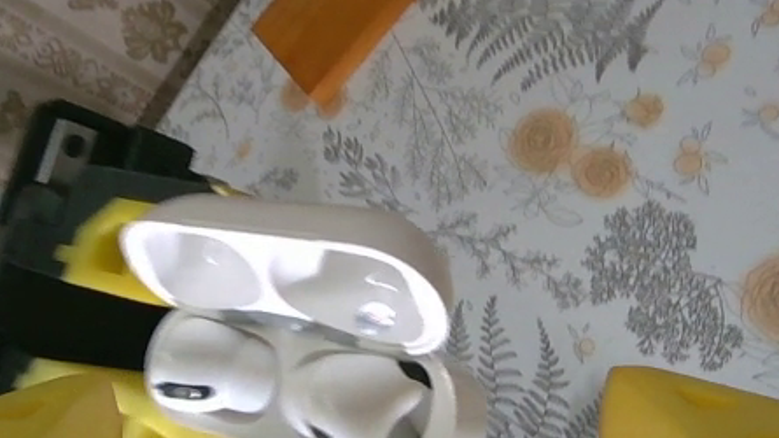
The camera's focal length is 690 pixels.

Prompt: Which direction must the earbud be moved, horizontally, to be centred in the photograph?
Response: Right.

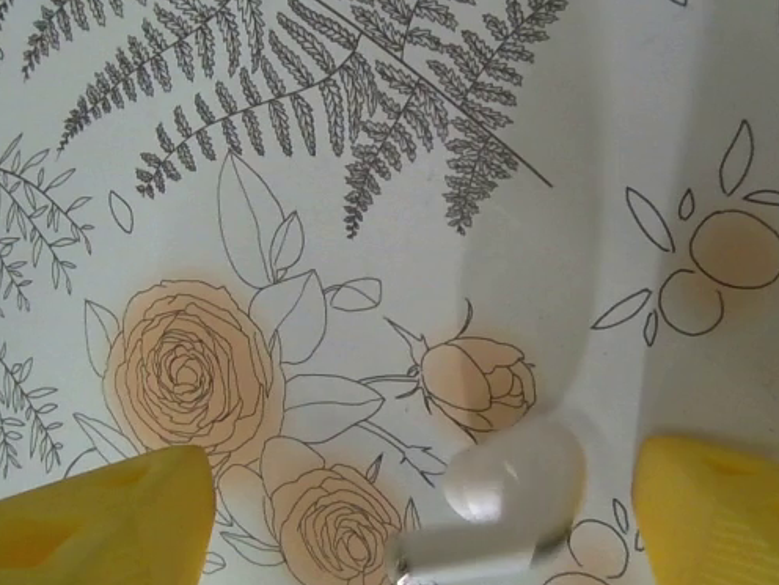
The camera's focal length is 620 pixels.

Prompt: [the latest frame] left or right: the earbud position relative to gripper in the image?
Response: Right.

